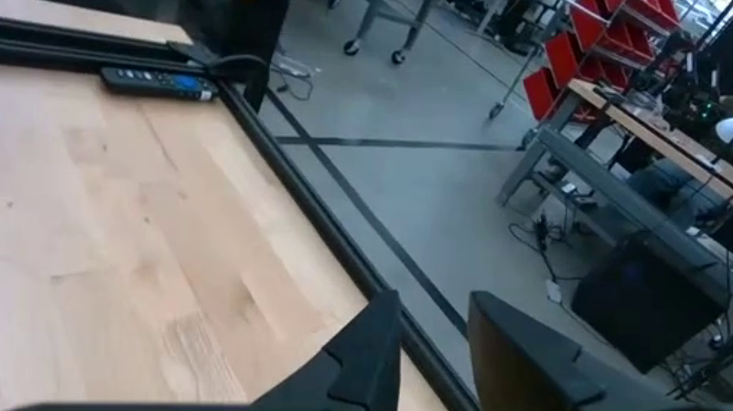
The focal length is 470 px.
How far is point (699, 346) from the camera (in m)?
2.48
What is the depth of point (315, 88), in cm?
297.6
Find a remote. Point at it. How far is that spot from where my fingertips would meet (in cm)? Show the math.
Where the fingertips would meet: at (432, 305), depth ≈ 10.9 cm
Remote: at (130, 81), depth ≈ 54.8 cm
Forward = object depth − fingertip depth = 54.8 − 10.9 = 43.9 cm
Right of the fingertips ≈ -31.5 cm
Down from the fingertips ≈ -19.1 cm
Distance = √(forward² + right² + down²) = √(43.9² + (-31.5)² + (-19.1)²) = 57.3 cm
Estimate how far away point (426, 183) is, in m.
2.65
